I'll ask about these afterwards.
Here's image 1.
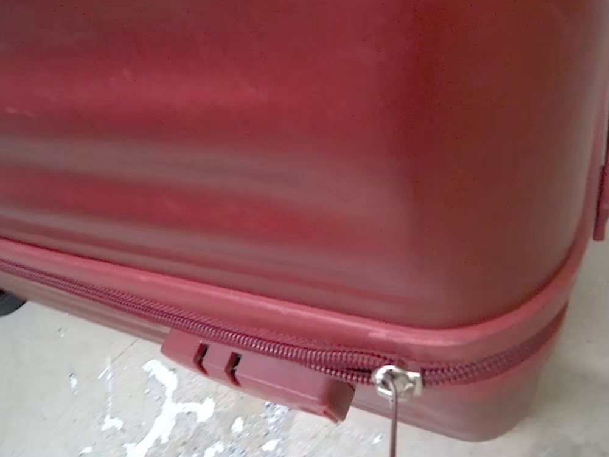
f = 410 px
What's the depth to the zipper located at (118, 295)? 14.6 centimetres
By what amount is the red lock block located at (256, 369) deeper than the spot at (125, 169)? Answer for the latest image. 4.9 centimetres
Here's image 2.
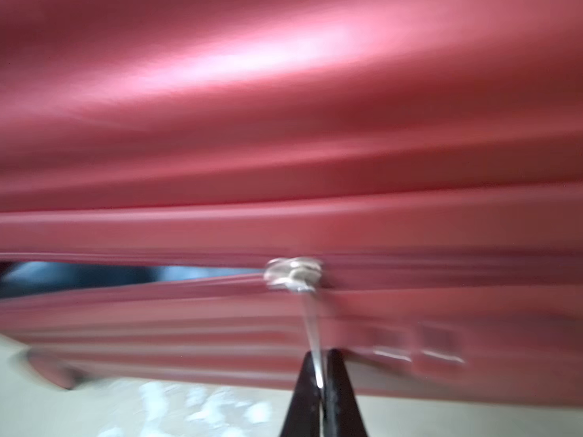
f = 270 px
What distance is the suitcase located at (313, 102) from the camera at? 4.7 centimetres
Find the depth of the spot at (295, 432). 6.2 centimetres
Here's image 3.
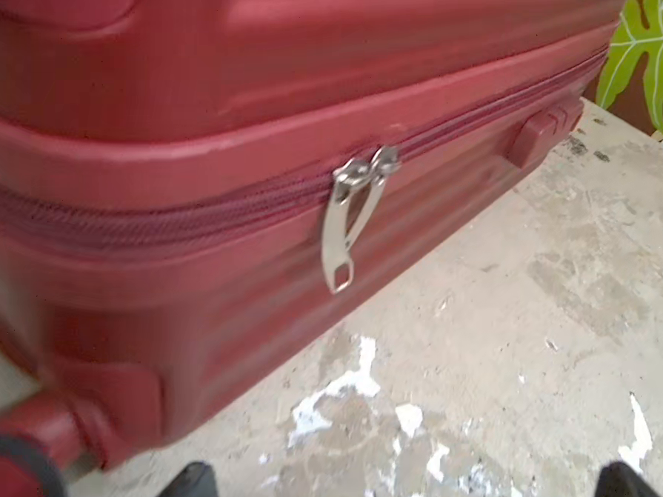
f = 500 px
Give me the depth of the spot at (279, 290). 18.4 centimetres
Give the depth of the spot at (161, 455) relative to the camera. 21.9 centimetres
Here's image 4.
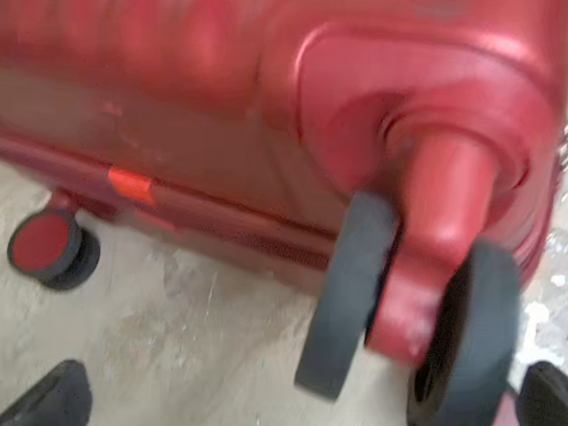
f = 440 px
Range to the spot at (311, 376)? 11.8 centimetres
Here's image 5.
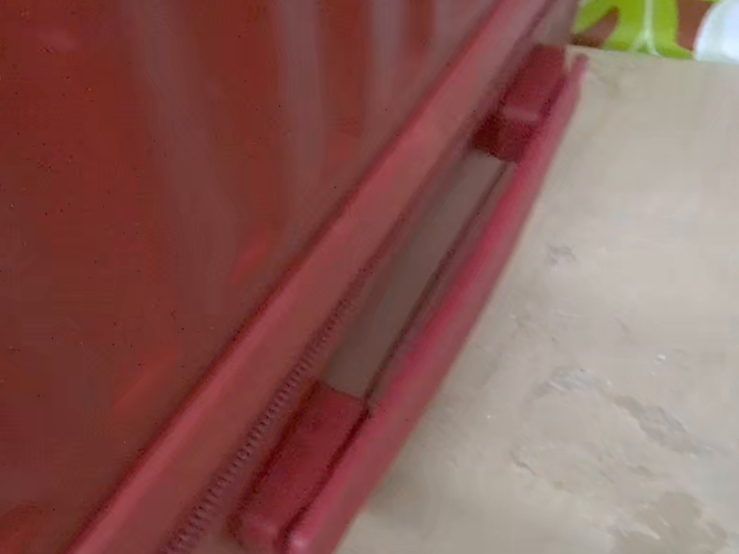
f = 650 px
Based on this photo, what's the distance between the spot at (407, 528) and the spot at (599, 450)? 8.6 centimetres
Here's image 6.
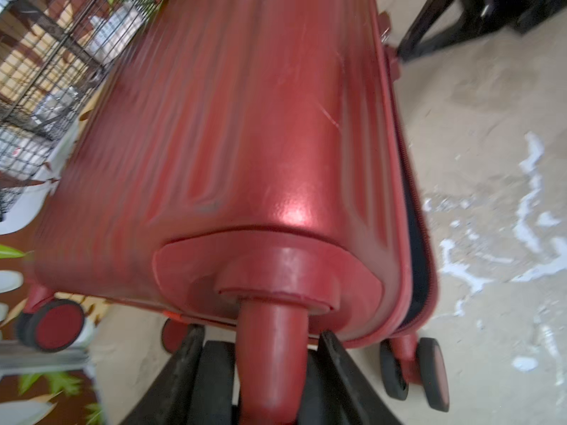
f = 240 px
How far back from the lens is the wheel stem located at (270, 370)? 5.9 centimetres
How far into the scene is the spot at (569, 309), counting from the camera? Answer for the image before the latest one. 32.8 centimetres
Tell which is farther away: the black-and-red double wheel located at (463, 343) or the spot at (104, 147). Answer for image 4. The spot at (104, 147)
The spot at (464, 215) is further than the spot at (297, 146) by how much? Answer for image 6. 24.6 centimetres
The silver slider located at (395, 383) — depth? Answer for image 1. 10.1 centimetres
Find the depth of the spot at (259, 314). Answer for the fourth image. 35.4 centimetres
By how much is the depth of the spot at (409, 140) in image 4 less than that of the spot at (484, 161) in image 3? 15.2 centimetres
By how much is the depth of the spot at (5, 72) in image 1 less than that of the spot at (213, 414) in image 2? 14.7 centimetres
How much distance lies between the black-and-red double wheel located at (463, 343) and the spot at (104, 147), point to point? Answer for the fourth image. 20.3 centimetres
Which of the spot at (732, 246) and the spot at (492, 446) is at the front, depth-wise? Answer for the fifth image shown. The spot at (492, 446)
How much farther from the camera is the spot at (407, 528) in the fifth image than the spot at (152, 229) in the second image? 17.5 centimetres
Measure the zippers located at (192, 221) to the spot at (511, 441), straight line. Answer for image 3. 19.7 centimetres
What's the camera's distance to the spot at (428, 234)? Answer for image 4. 11.2 centimetres
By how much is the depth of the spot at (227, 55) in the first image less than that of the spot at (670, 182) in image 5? 32.7 centimetres
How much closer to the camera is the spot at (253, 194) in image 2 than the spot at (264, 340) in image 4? 28.2 centimetres
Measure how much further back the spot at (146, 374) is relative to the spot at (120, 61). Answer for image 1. 24.3 centimetres
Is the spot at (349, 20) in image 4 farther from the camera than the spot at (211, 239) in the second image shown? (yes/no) Yes
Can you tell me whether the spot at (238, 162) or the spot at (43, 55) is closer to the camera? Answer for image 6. The spot at (238, 162)
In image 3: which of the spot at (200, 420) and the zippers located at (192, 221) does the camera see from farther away The spot at (200, 420)
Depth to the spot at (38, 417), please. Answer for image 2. 28.7 centimetres
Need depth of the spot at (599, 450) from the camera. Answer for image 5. 28.0 centimetres
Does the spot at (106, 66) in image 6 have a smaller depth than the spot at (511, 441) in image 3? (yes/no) No
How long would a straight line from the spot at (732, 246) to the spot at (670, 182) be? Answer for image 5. 4.8 centimetres
